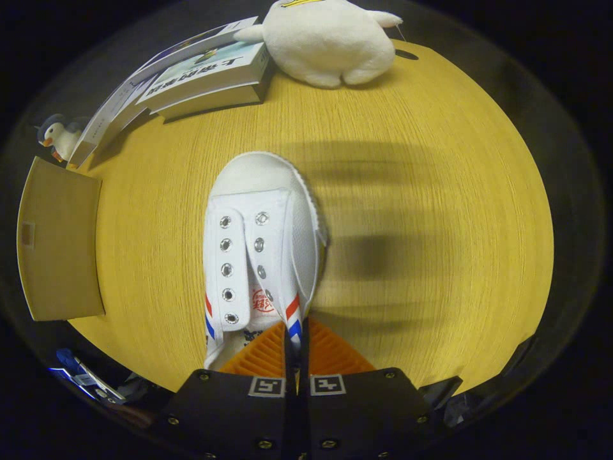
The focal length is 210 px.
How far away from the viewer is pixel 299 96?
19.6 centimetres

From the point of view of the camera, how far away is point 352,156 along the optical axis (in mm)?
181

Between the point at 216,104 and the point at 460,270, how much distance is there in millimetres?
345

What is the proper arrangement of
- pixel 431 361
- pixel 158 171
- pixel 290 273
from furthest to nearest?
pixel 158 171 > pixel 431 361 > pixel 290 273

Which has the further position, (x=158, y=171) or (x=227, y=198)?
(x=158, y=171)

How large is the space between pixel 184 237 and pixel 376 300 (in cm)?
20.2

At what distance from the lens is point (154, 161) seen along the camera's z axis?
217mm

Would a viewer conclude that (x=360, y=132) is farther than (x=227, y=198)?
Yes

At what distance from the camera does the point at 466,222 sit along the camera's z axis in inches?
6.31

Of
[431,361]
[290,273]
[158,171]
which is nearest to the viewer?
[290,273]

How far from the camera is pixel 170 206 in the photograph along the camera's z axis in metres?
0.20

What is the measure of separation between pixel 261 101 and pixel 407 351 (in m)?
0.35

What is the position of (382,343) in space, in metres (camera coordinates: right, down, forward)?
(0.073, 0.120, 0.160)

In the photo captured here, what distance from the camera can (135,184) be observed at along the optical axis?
219 mm

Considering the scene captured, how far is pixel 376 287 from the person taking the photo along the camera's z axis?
0.17 meters

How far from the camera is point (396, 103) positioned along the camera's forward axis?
7.12 inches

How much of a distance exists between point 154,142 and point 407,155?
1.080 ft

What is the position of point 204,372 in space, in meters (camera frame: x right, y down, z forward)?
(-0.043, 0.069, 0.061)

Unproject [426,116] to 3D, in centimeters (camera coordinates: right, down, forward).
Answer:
(13.7, -14.9, 17.5)

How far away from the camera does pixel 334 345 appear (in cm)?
10.1

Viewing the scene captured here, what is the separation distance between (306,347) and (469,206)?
202 mm

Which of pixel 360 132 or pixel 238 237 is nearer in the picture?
pixel 238 237

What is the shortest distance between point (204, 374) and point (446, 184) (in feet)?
0.79
